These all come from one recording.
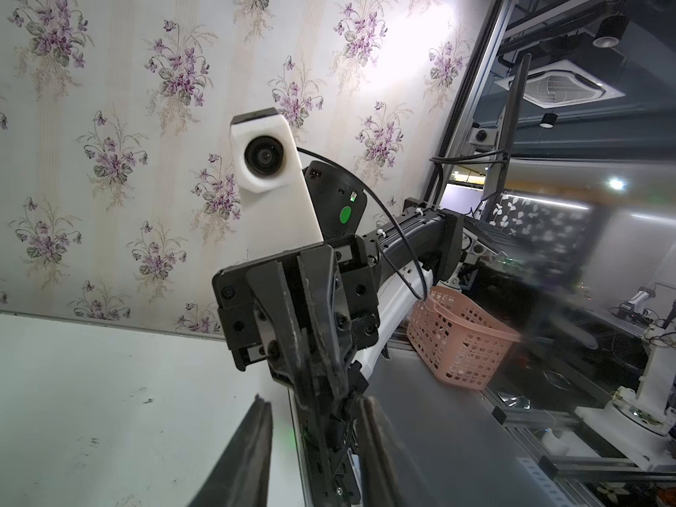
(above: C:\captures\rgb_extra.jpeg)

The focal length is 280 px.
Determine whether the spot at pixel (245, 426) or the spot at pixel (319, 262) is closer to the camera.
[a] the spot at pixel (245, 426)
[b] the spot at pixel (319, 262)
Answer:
[a] the spot at pixel (245, 426)
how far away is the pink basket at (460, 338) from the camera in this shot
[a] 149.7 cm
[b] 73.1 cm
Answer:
[b] 73.1 cm
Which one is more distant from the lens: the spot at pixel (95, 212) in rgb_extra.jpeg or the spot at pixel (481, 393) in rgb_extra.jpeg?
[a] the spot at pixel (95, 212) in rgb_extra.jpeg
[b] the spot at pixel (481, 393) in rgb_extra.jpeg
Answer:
[b] the spot at pixel (481, 393) in rgb_extra.jpeg
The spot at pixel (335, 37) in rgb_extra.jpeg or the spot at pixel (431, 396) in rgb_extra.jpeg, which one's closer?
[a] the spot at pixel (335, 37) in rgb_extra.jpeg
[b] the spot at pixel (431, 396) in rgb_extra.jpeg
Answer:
[a] the spot at pixel (335, 37) in rgb_extra.jpeg
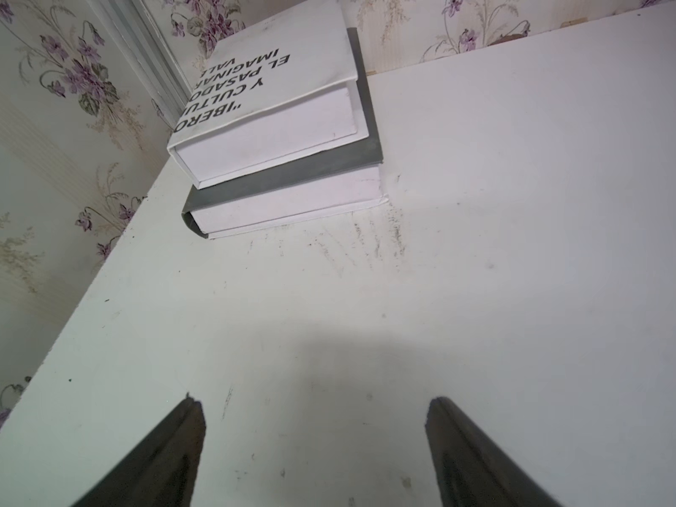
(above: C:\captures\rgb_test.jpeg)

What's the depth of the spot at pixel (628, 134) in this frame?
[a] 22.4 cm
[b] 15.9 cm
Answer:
[a] 22.4 cm
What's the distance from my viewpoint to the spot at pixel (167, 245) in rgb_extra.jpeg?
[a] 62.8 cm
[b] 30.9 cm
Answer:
[a] 62.8 cm
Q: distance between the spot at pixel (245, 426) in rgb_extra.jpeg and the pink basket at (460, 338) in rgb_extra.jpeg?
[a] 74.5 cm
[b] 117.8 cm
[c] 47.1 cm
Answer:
[a] 74.5 cm
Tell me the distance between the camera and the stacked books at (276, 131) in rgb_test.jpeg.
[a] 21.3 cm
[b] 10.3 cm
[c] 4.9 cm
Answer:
[a] 21.3 cm
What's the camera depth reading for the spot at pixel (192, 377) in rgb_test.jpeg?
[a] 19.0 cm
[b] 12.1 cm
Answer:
[a] 19.0 cm
